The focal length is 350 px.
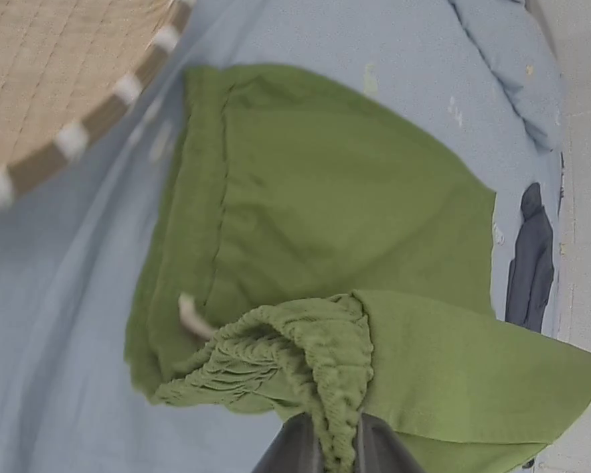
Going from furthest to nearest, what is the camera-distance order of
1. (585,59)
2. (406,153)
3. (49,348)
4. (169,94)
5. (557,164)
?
(585,59)
(557,164)
(406,153)
(169,94)
(49,348)

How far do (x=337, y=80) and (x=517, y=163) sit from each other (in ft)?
1.825

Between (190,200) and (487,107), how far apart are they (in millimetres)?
591

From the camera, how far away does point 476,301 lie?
1.446ft

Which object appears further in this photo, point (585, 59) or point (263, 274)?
point (585, 59)

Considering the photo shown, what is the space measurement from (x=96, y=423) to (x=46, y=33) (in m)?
0.218

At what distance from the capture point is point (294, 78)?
0.850 feet

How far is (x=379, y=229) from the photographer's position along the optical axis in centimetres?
29.1

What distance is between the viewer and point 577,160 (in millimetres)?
958

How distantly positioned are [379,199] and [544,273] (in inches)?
25.41

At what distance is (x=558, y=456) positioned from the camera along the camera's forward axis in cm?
66.2

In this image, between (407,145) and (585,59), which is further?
(585,59)

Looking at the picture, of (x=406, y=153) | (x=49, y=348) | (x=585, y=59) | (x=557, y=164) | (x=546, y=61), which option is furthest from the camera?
(x=585, y=59)

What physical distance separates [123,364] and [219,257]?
84 millimetres

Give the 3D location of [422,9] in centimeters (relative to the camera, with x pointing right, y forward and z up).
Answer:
(18.1, 43.3, 33.7)

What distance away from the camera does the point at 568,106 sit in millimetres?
1056

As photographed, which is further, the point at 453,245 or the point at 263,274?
the point at 453,245

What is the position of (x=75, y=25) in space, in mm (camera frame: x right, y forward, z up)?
(-130, 165, 119)

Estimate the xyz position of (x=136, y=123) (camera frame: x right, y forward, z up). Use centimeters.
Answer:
(-9.6, 19.4, 6.7)

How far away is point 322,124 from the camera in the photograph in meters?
0.277

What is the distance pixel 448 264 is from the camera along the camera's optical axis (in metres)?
0.387

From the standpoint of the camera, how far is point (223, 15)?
23.4cm

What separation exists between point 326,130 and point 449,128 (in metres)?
0.261
